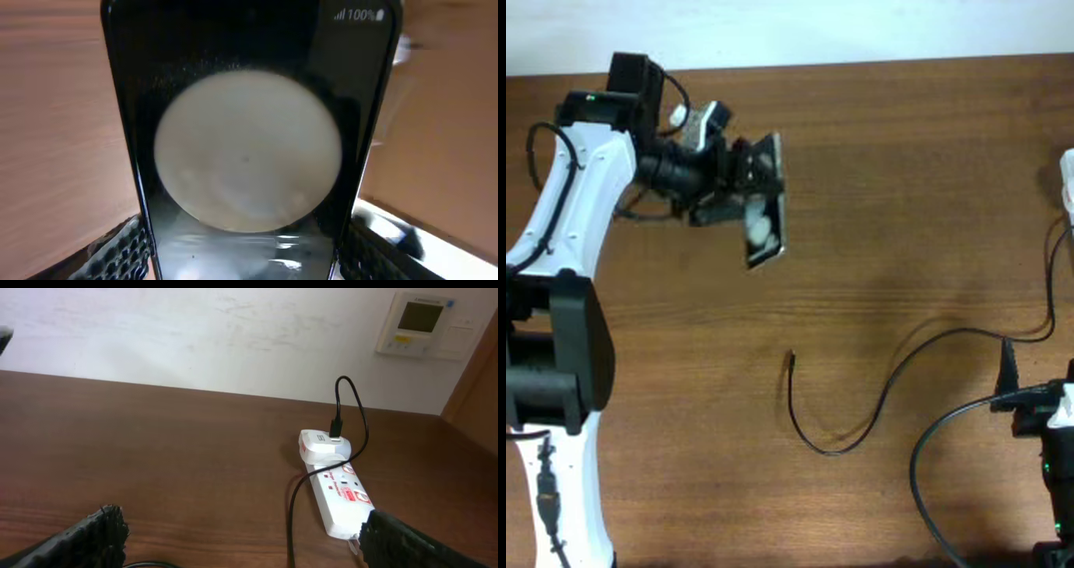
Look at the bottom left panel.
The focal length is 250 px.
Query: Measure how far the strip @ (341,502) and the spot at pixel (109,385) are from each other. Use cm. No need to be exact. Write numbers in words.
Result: Fifty-four centimetres.
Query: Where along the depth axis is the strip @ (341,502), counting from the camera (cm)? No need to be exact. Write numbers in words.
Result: Thirty centimetres.
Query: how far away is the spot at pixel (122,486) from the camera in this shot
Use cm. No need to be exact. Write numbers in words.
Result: Thirty-two centimetres.
